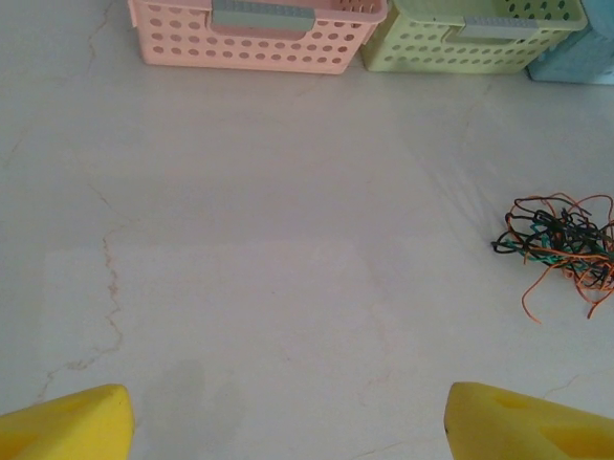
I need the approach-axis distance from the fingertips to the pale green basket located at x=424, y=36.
351 mm

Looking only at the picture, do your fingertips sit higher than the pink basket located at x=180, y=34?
no

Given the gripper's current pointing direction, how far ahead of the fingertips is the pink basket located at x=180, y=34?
295 mm

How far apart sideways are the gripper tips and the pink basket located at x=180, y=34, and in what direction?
left: 84 mm

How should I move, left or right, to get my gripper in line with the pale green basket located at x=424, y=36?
right

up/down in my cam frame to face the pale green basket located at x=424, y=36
up

